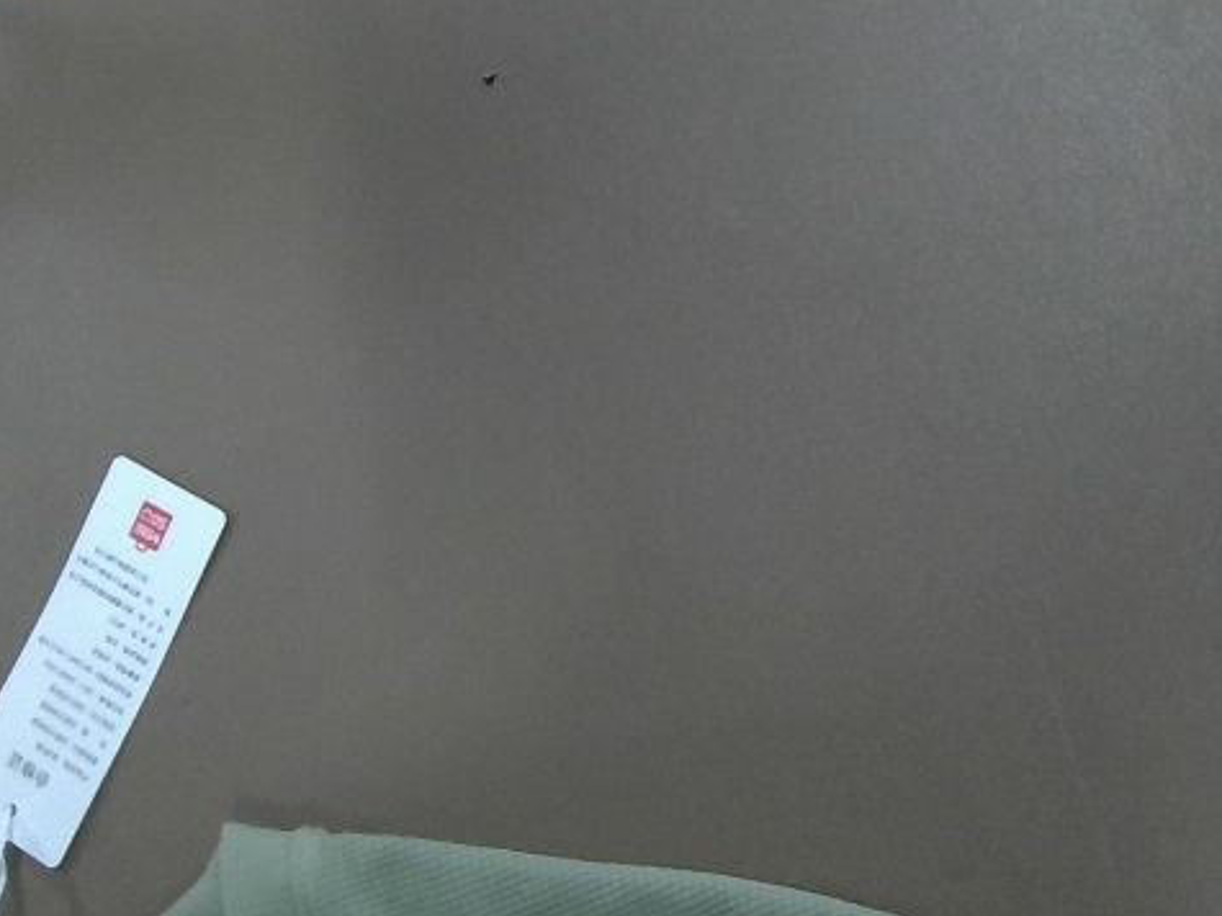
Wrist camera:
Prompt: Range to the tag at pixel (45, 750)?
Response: 0.308m.

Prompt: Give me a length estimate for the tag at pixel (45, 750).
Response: 0.093m.

